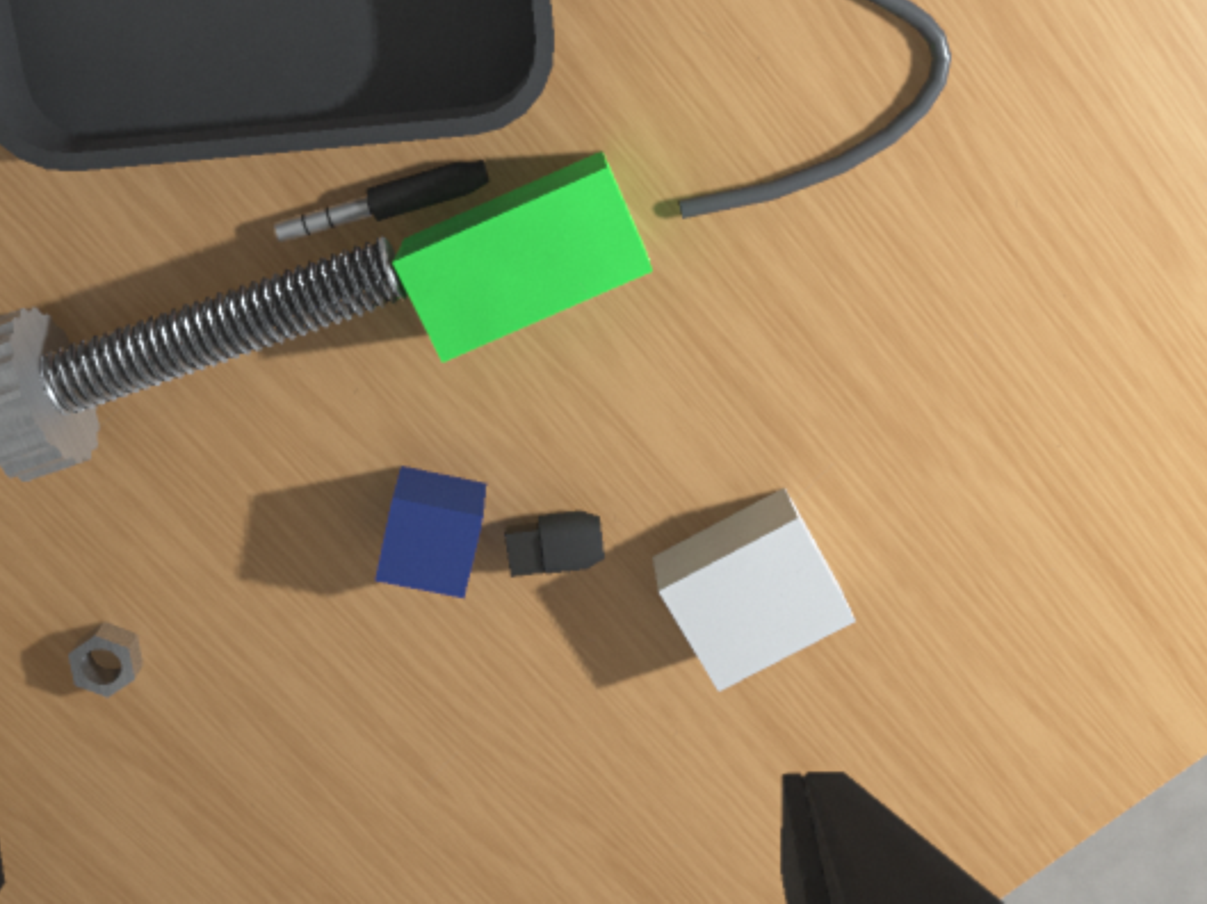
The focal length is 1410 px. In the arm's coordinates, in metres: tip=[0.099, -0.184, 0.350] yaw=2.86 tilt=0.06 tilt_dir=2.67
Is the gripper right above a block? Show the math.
Block: pixel (521, 256)
Spot straight below the gripper: (485, 270)
Gap right in the image ~ 0.011 m
Gap up in the image ~ 0.003 m
Image right, in the arm's axes = (cos(yaw), sin(yaw)) = (cos(2.86), sin(2.86)) = (-0.961, 0.278)
Image up, in the arm's axes = (-sin(yaw), cos(yaw)) = (-0.278, -0.961)
Move = gap right * image right + gap up * image up = 0.011 * (-0.961, 0.278) + 0.003 * (-0.278, -0.961) = (-0.011, 0.000) m
Goal = tip + move = (0.099, -0.184) + (-0.011, 0.000) = (0.088, -0.184) m
Length of the move = sqrt((-0.011)**2 + 0.000**2) = 0.011 m
Lined up (within 0.02 m)? 0.011 < 0.02, so yes
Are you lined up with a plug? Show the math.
Plug: pixel (391, 199)
Spot straight below the gripper: (485, 270)
Gap right in the image ~ -0.028 m
Gap up in the image ~ 0.017 m
Image right, in the arm's axes = (cos(yaw), sin(yaw)) = (cos(2.86), sin(2.86)) = (-0.961, 0.278)
Image up, in the arm's axes = (-sin(yaw), cos(yaw)) = (-0.278, -0.961)
Move = gap right * image right + gap up * image up = -0.028 * (-0.961, 0.278) + 0.017 * (-0.278, -0.961) = (0.022, -0.024) m
Goal = tip + move = (0.099, -0.184) + (0.022, -0.024) = (0.121, -0.208) m
Length of the move = sqrt(0.022**2 + (-0.024)**2) = 0.033 m
Lined up (within 0.02 m)? 0.033 >= 0.02, so no
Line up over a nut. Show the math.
Nut: pixel (99, 674)
Spot straight below the gripper: (485, 270)
Gap right in the image ~ -0.132 m
Gap up in the image ~ -0.136 m
Image right, in the arm's axes = (cos(yaw), sin(yaw)) = (cos(2.86), sin(2.86)) = (-0.961, 0.278)
Image up, in the arm's axes = (-sin(yaw), cos(yaw)) = (-0.278, -0.961)
Move = gap right * image right + gap up * image up = -0.132 * (-0.961, 0.278) + (-0.136) * (-0.278, -0.961) = (0.165, 0.094) m
Goal = tip + move = (0.099, -0.184) + (0.165, 0.094) = (0.264, -0.090) m
Length of the move = sqrt(0.165**2 + 0.094**2) = 0.190 m
Lined up already (within 0.02 m)? 0.190 >= 0.02, so no
